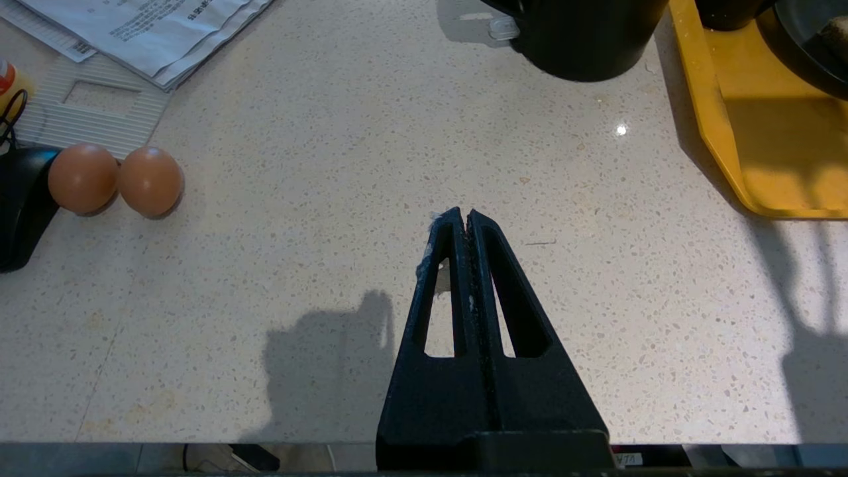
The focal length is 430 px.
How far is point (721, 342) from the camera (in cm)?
32.1
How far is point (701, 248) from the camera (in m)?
0.349
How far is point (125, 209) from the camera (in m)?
0.371
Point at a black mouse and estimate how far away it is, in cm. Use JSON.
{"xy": [28, 204], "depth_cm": 35.3}
